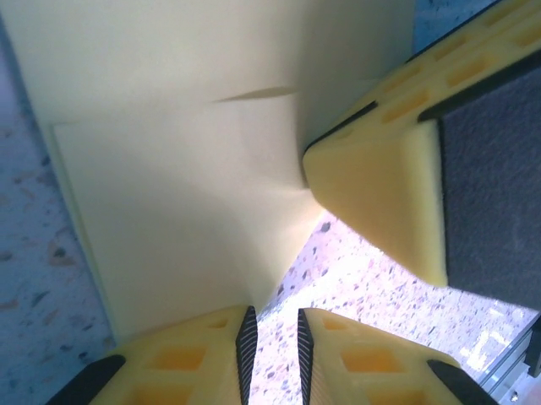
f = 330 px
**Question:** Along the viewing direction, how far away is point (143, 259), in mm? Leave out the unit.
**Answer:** 71

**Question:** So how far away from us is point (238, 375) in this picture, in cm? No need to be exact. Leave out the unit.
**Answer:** 7

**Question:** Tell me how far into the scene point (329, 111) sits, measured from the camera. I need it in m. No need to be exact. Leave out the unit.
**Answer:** 0.09

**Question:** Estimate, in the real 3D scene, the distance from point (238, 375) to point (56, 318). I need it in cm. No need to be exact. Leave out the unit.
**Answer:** 4

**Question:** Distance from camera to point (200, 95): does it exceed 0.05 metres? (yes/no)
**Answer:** Yes.

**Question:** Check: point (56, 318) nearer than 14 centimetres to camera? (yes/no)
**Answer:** Yes.

